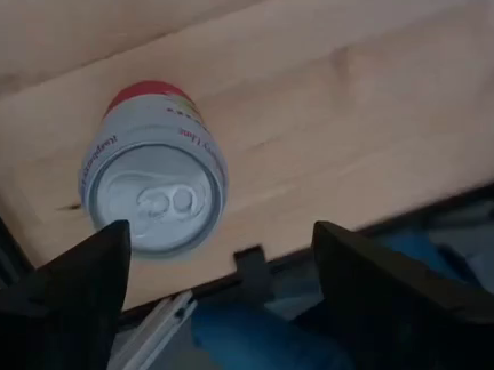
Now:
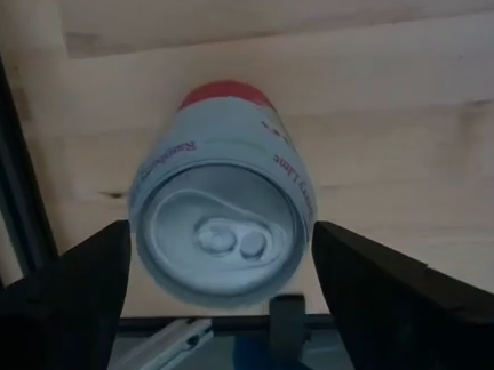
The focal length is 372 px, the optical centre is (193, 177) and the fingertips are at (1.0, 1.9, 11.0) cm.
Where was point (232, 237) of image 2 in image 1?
[165, 199]
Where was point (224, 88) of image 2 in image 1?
[137, 89]
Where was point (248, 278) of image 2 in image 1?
[187, 227]
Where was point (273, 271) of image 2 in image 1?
[205, 216]
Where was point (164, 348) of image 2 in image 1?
[156, 328]
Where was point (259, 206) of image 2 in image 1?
[177, 170]
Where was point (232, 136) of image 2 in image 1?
[144, 124]
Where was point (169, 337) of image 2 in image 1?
[157, 318]
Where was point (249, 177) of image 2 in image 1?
[165, 150]
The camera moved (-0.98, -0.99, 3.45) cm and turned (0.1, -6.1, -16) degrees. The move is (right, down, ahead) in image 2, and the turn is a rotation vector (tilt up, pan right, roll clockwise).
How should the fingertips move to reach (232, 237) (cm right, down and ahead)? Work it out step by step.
Match in image 1: (165, 199)
Lens distortion: small
With the camera's turn undone = (165, 199) rotated by (-0.1, 6.1, 16) degrees = (199, 197)
Disparity in y = 197 - 237 = -40 px
Pixels from centre = 197 - 177 = 20 px
Depth = (focal length * move down - pixels from centre * move ahead) / disparity = (372 * (-0.99) - 20 * 3.45) / (-40) = (-368.28 - 69) / (-40) = -437.28 / (-40) = 10.9 cm
Right of the camera = (x - centre x) * depth / focal length = (232 - 193) * 10.9 / 372 = 1.1 cm
Down from the camera = (y - centre y) * depth / focal length = (237 - 177) * 10.9 / 372 = 1.8 cm
From the fingertips = (right, down, depth) - fingertips = (1.1, 1.8, 10.9) - (1.0, 1.9, 11.0) = (0.1, -0.1, -0.1) cm
Is that point where the fingertips would close? yes
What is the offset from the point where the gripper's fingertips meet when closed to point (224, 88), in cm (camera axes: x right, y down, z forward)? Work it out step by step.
Match in image 1: (137, 89)
Lens distortion: small
With the camera's turn undone = (137, 89) rotated by (-0.1, 6.1, 16) degrees = (203, 84)
Disparity in x = 203 - 224 = -21 px
Pixels from centre = 203 - 193 = 10 px
Depth = (focal length * move right - pixels from centre * move ahead) / disparity = (372 * (-0.98) - 10 * 3.45) / (-21) = (-364.56 - 34.5) / (-21) = -399.06 / (-21) = 19.0 cm
Right of the camera = (x - centre x) * depth / focal length = (224 - 193) * 19.0 / 372 = 1.6 cm
Down from the camera = (y - centre y) * depth / focal length = (88 - 177) * 19.0 / 372 = -4.5 cm
From the fingertips = (right, down, depth) - fingertips = (1.6, -4.5, 19.0) - (1.0, 1.9, 11.0) = (0.6, -6.4, 8.0) cm
Is that point where the fingertips would close? no
